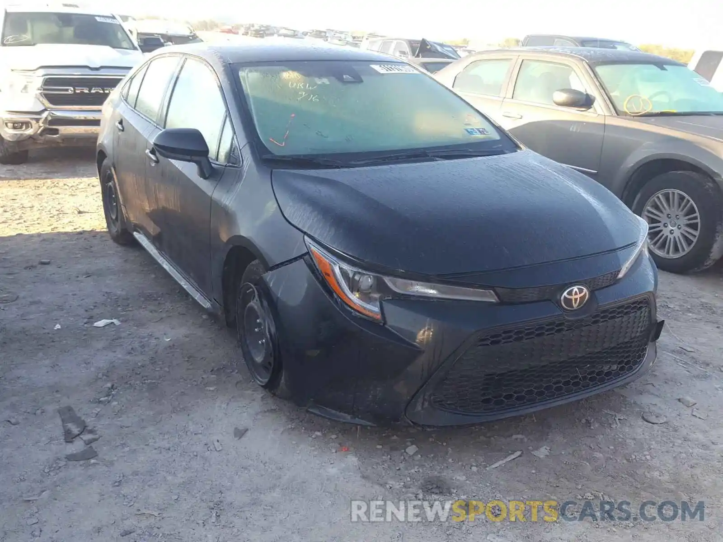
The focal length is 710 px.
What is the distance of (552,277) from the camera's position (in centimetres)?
293

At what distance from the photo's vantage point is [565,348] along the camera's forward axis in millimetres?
3000

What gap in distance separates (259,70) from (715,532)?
3.18 m

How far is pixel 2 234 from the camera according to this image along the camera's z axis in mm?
6180

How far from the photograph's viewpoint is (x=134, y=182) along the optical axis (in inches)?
195

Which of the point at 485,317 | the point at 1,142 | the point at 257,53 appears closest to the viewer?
the point at 485,317

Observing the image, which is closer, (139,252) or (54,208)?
(139,252)

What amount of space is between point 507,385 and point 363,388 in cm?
61

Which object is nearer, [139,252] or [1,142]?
[139,252]

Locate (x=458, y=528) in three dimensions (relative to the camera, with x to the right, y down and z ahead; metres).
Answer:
(0.37, 0.98, 2.71)

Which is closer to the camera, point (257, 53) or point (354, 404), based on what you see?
point (354, 404)

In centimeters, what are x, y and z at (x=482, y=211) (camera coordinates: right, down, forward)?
(54, -27, 318)

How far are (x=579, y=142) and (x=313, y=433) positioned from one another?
4138 millimetres

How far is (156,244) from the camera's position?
4.78 metres

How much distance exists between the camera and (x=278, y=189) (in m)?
3.35

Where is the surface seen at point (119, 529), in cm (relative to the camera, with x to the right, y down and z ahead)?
(-91, 97, 267)

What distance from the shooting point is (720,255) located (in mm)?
5348

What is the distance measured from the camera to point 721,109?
6312mm

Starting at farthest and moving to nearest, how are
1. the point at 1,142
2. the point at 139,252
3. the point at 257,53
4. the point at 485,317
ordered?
the point at 1,142, the point at 139,252, the point at 257,53, the point at 485,317

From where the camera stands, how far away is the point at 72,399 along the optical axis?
355 centimetres

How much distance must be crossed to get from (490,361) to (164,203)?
244 cm

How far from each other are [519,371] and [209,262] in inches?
71.1

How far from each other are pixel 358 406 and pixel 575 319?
982 millimetres
